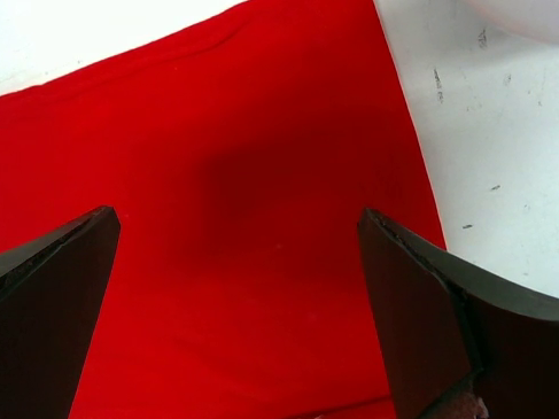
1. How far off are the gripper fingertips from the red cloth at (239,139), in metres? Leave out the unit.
0.064
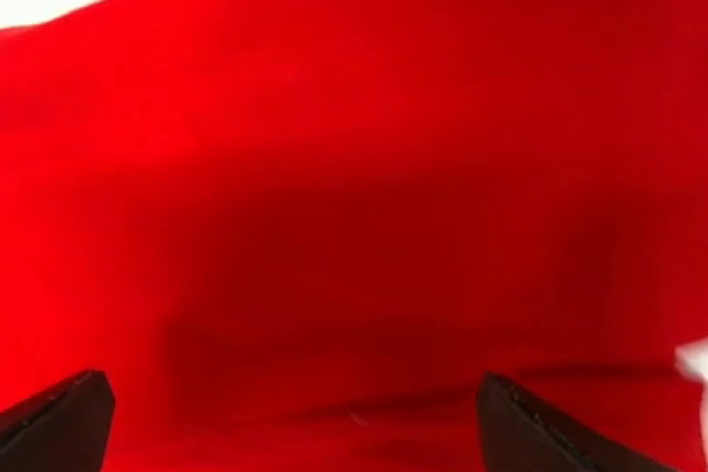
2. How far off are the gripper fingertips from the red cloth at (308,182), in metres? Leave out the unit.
0.045
